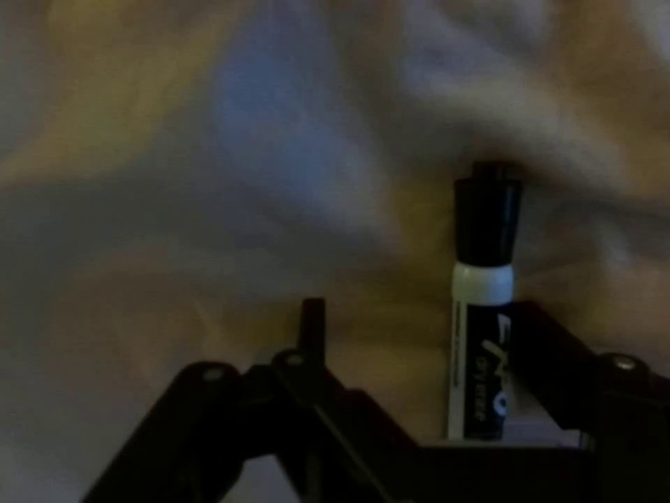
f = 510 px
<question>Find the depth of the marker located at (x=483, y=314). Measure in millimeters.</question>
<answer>about 150 mm</answer>
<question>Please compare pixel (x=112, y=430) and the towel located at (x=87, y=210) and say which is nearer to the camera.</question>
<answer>the towel located at (x=87, y=210)</answer>
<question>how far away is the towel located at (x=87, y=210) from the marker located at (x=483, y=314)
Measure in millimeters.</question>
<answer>about 132 mm</answer>
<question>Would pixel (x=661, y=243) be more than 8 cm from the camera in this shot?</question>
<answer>yes</answer>
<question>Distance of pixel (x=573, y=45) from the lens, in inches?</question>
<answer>about 5.5 in</answer>
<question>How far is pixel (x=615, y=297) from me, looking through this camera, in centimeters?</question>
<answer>about 15.2 cm</answer>
